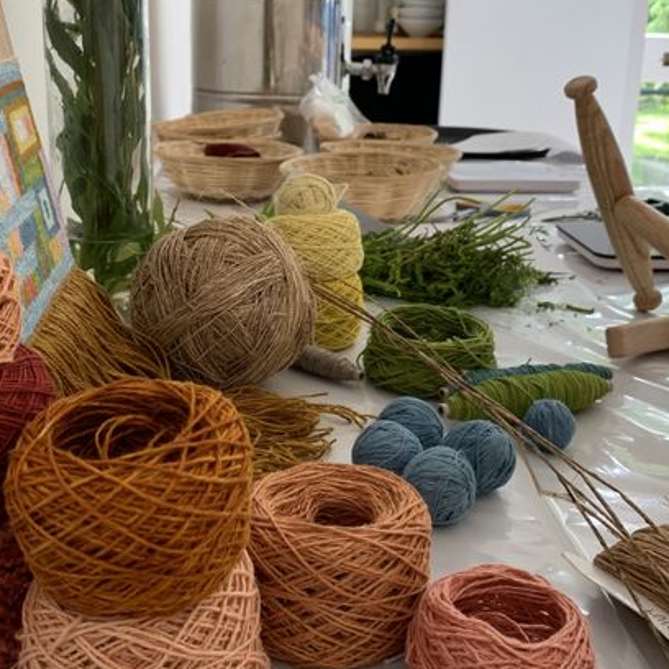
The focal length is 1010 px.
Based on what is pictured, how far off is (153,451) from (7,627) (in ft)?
0.46

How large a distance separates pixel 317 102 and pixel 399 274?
2.25ft

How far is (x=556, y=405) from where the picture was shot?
778mm

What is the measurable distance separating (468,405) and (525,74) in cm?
279

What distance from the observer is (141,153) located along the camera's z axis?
96cm

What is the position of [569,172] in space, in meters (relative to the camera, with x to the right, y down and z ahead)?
(0.40, -0.28, 1.74)

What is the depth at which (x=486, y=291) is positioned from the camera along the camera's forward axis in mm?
1109

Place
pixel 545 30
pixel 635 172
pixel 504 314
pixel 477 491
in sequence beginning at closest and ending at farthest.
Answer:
pixel 477 491 < pixel 504 314 < pixel 545 30 < pixel 635 172

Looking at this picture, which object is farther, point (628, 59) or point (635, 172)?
point (635, 172)

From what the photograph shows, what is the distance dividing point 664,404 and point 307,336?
324 millimetres

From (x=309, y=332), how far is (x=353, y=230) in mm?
155

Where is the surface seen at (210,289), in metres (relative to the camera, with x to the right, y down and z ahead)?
(-0.09, -0.03, 0.73)

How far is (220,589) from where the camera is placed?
1.58 ft

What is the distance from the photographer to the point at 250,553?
53 cm

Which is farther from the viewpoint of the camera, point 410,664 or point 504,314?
point 504,314

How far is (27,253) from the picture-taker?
70 cm

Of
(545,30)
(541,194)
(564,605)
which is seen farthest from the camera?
(545,30)

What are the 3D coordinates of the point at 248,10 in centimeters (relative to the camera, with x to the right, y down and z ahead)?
(-15, -58, 178)

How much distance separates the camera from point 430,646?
503mm

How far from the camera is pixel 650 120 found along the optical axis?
395 centimetres

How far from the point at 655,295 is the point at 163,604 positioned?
0.79m

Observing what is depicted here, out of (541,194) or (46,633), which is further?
(541,194)

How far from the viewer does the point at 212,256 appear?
0.73 metres
